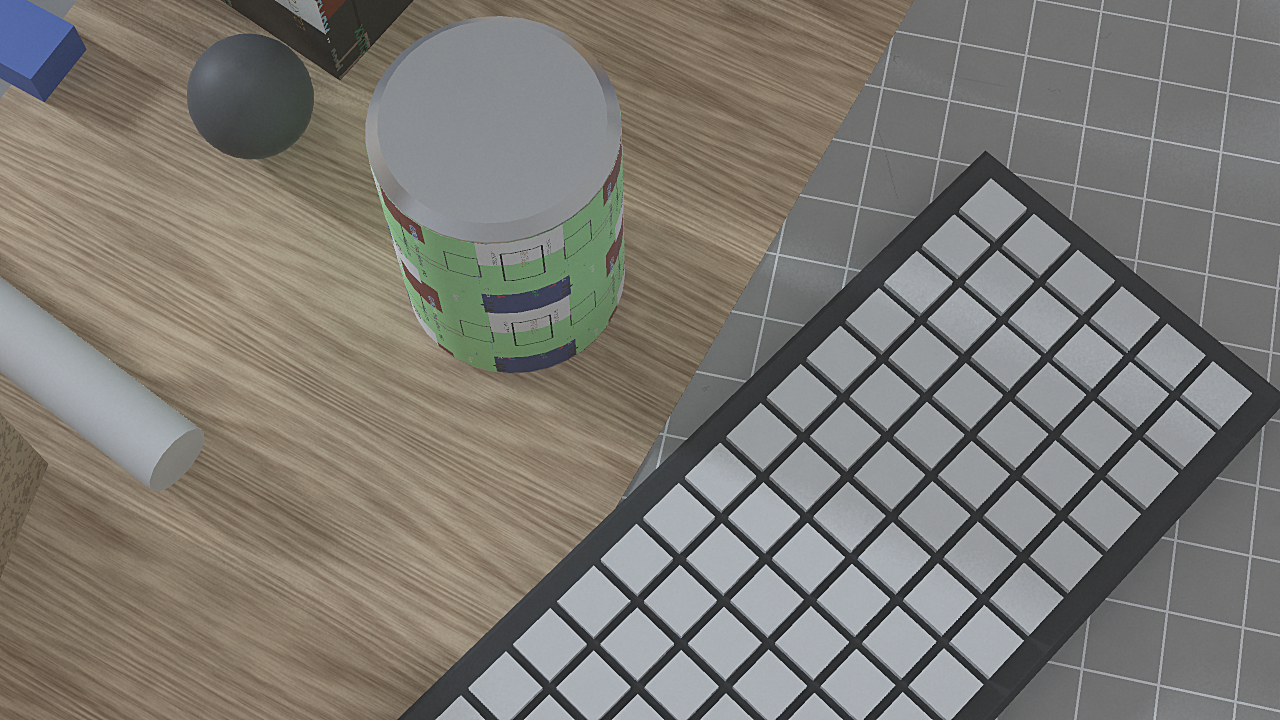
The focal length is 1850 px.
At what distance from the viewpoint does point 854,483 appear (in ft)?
1.932

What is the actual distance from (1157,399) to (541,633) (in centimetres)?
21.2

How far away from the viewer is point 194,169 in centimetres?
64.6

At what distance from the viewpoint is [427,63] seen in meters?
0.536

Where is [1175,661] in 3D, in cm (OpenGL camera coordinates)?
(16.9, -9.5, -58.2)

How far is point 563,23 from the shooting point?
0.668 m

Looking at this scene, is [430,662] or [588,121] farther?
[430,662]

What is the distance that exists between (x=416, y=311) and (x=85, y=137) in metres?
0.143

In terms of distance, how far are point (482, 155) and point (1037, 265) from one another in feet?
0.656

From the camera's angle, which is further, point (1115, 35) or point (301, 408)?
point (1115, 35)

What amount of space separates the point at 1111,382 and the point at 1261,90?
0.453ft

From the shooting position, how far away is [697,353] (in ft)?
2.036

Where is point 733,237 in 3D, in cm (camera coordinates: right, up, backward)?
(3.2, 4.2, -63.6)

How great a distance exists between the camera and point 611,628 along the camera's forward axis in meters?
0.572

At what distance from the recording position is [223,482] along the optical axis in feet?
1.981

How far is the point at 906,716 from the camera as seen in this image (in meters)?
0.559

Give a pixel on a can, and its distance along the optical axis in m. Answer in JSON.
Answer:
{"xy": [502, 190], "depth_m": 0.520}

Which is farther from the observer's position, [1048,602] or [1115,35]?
[1115,35]
